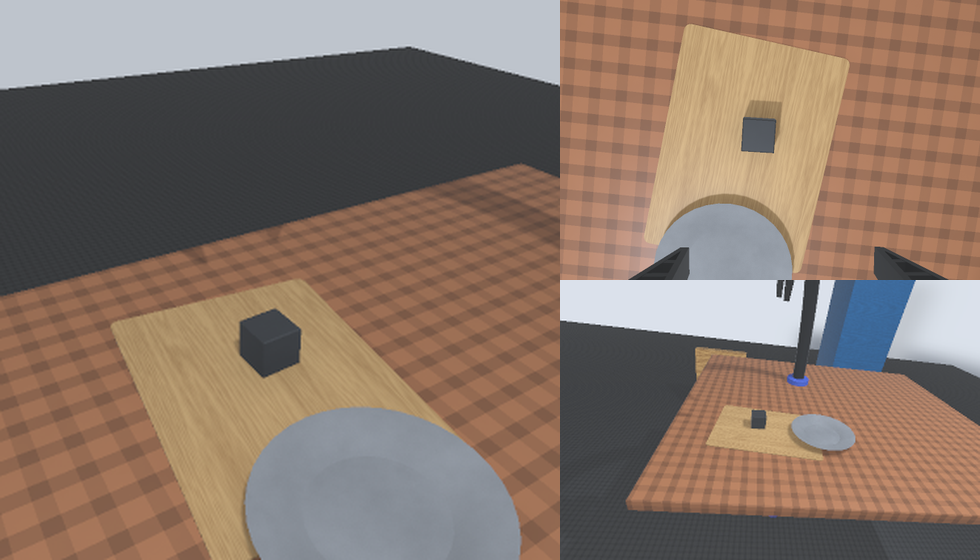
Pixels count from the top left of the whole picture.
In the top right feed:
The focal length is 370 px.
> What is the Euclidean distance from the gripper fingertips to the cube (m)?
About 0.283 m straight-line.
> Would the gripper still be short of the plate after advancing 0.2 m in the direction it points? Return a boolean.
true
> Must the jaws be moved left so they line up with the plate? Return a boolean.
true
